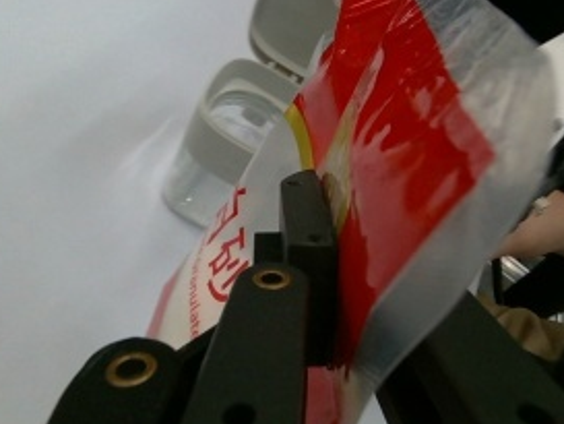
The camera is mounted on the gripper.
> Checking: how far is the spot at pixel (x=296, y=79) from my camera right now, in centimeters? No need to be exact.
31 cm
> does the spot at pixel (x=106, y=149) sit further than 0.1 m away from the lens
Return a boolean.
true
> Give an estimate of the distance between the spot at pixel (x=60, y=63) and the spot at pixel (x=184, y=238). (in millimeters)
178 mm
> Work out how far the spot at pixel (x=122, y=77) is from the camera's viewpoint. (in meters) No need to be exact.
0.37 m
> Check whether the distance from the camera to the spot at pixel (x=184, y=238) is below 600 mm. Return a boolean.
true
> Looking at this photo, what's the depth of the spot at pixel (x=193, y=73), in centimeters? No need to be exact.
41 cm
